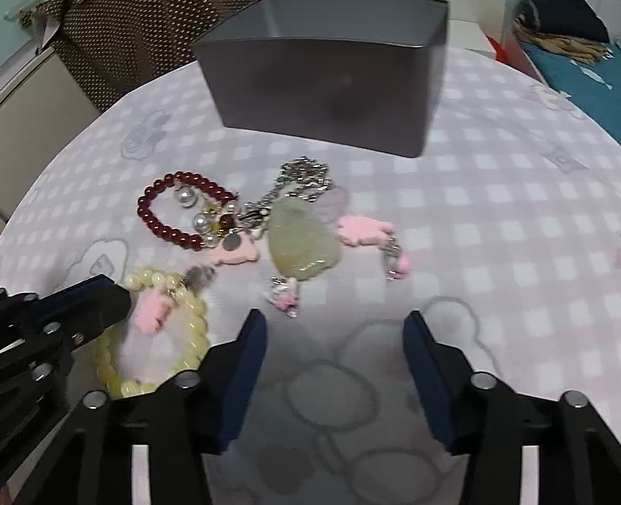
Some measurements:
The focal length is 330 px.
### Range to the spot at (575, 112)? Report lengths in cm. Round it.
Estimated at 17 centimeters.

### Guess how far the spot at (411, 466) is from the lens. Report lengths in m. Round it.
About 0.10 meters from the camera.

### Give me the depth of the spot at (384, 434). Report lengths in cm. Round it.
It's 11 centimeters away.

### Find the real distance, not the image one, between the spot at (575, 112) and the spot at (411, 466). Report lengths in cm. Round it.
It's about 26 centimeters.

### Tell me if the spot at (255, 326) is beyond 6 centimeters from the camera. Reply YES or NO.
YES

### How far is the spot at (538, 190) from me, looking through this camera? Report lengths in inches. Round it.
6 inches from the camera.

